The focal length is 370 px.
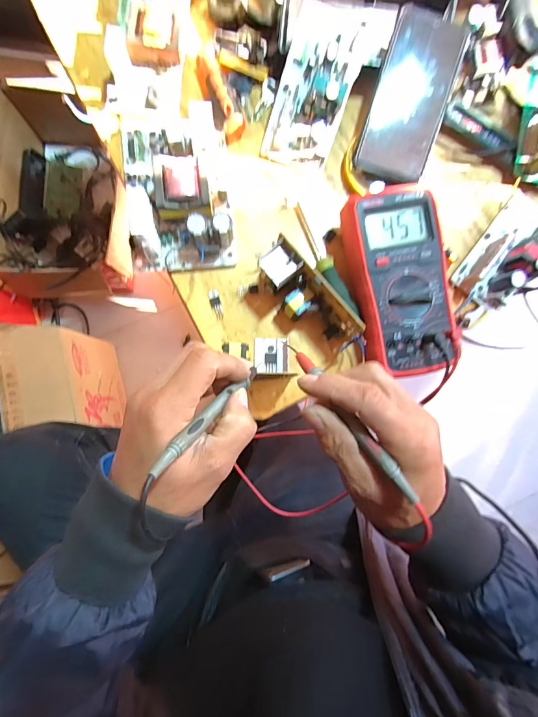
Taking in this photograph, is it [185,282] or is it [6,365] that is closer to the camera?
[185,282]

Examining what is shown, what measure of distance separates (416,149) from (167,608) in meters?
0.59

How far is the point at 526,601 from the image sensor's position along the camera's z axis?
25.7 cm

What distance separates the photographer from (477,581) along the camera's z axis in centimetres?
26.3

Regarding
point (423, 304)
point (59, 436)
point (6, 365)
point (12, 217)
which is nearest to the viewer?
point (423, 304)

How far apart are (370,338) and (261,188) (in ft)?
0.66

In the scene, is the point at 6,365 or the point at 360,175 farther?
the point at 6,365

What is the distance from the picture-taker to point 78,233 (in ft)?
2.84

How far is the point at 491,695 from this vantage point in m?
0.22

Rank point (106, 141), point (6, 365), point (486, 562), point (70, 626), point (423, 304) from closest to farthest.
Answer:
point (70, 626)
point (486, 562)
point (423, 304)
point (106, 141)
point (6, 365)

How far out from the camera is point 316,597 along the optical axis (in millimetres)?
353

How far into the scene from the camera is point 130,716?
0.27 meters

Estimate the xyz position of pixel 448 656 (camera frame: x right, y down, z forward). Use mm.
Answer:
(125, 208, 258)

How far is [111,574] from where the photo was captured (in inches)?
9.59

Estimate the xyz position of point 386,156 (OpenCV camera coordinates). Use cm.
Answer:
(12.4, -21.2, 38.8)

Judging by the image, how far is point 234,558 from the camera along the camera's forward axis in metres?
0.46

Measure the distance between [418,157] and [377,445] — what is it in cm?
32.1

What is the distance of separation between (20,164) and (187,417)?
90.7 centimetres

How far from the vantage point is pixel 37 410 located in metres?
0.57

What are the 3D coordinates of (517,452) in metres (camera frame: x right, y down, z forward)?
(0.647, 0.246, 0.963)

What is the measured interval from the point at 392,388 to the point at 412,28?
14.88 inches

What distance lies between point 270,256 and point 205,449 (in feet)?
0.64

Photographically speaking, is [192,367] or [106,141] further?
[106,141]
